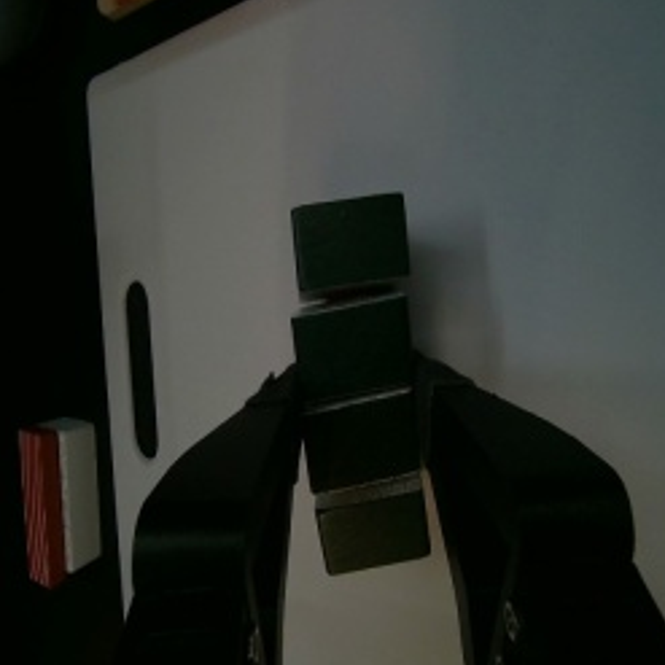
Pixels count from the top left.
Input: Report the depth value at the white cutting board at (529, 230). (Unit: metres)
Output: 0.141 metres
Input: Guess how far the sushi roll at (351, 327) is from the lens. (Unit: metres)
Output: 0.117 metres
Input: which is nearer, the spot at (356, 628) or the spot at (547, 297)
Output: the spot at (547, 297)
Input: What's the range from the camera to the spot at (507, 601)? (Unit: metres)
Output: 0.078 metres
Input: Answer this for the image: the spot at (542, 79) closer to the camera than the spot at (512, 421)? Return a boolean.
Output: false
Input: How far is the spot at (456, 179) from me, looking through this camera? (Unit: metres)
Output: 0.151 metres
Input: Find the distance between the spot at (515, 636) and the camera. (Unit: metres)
Output: 0.076 metres
